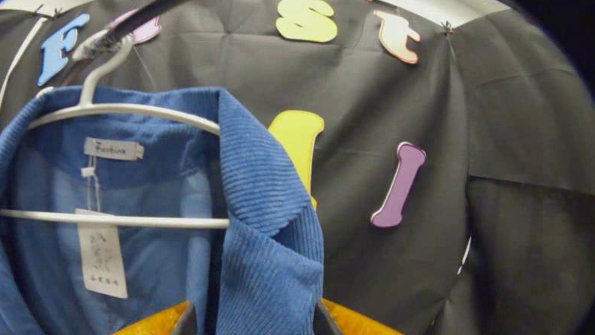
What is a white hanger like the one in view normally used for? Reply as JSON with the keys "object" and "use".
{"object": "white hanger", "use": "hanging up clothes"}
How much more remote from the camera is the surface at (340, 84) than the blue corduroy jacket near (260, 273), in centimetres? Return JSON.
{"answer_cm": 54.4}
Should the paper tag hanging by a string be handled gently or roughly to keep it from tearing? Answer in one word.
Gently
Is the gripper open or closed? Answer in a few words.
It looks open.
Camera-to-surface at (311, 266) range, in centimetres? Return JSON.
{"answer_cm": 14.3}
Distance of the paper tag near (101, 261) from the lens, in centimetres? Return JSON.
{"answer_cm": 13.9}
